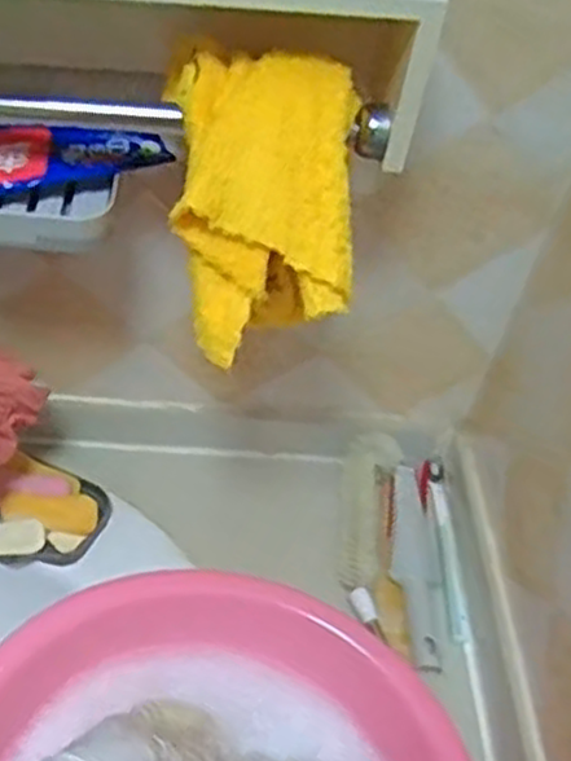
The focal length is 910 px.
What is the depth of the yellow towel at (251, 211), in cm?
51.3
